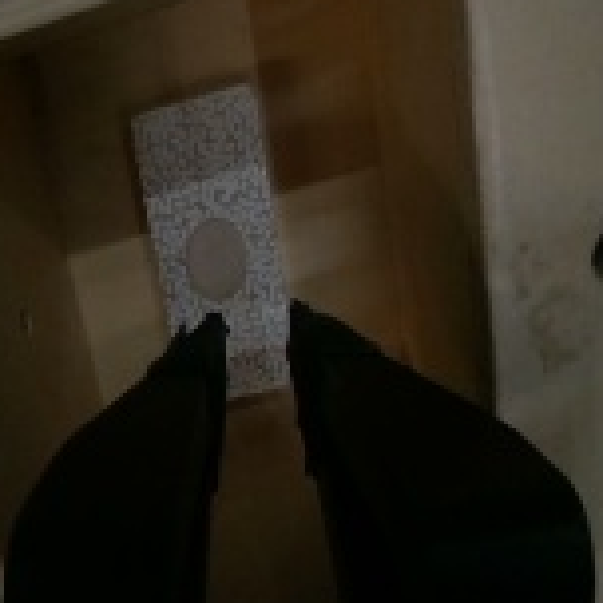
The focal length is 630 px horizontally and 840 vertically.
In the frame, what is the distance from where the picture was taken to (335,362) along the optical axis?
114 millimetres

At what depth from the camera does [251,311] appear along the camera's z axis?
18.6cm

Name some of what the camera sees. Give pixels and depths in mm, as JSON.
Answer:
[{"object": "small pale speckled rice packet", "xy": [212, 188], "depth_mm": 176}]

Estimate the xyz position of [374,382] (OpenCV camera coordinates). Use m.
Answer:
(0.012, 0.010, 0.105)

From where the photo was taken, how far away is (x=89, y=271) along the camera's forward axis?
195mm

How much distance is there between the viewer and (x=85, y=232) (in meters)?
0.192

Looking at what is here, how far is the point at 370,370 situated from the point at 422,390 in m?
0.010

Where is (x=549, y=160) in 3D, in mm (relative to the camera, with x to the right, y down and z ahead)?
(37, -16, 98)

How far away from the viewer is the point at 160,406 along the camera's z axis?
0.322ft

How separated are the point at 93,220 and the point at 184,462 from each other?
0.123m

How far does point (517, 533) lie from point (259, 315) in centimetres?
11.7

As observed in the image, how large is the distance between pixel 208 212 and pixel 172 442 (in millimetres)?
95

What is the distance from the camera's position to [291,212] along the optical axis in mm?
199

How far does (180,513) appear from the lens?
7.6 centimetres

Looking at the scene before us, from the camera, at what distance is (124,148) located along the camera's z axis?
0.189 m
